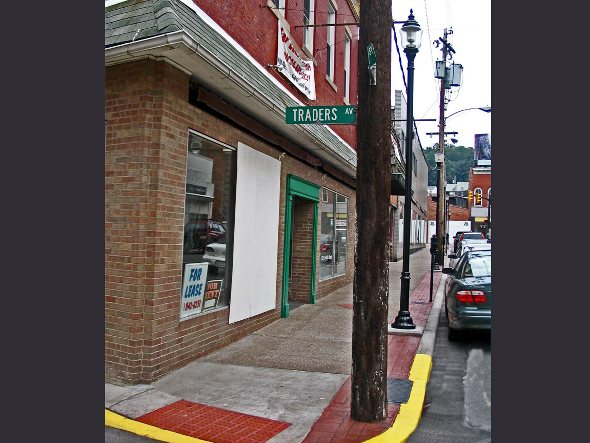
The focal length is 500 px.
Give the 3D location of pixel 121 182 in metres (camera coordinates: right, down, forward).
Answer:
(-2.06, -0.46, 5.96)

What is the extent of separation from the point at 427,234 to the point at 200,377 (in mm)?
54296

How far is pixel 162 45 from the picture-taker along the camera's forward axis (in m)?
5.33

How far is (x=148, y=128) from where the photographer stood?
591 centimetres

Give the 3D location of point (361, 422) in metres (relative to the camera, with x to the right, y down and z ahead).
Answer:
(0.62, 1.89, 4.74)

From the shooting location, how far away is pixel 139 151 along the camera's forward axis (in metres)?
5.89

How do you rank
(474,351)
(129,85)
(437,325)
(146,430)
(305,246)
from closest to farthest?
1. (146,430)
2. (129,85)
3. (474,351)
4. (437,325)
5. (305,246)

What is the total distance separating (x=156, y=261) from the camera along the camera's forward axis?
229 inches

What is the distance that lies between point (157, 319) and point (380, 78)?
3.65 m

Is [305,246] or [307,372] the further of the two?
[305,246]

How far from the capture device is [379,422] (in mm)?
4731

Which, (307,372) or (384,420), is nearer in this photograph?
(384,420)

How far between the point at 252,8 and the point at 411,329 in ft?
19.2

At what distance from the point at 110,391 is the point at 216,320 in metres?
1.97

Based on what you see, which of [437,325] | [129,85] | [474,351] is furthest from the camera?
[437,325]

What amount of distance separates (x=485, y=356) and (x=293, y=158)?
199 inches

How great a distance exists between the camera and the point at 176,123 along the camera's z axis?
620 cm

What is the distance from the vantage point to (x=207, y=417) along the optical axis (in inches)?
192

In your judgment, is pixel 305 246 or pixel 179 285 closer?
pixel 179 285

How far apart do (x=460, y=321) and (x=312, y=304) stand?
13.8ft

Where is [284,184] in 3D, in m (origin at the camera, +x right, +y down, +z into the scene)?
(-0.19, -0.70, 9.54)

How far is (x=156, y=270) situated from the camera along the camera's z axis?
5.83 meters

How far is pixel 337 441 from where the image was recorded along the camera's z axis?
4.34 meters
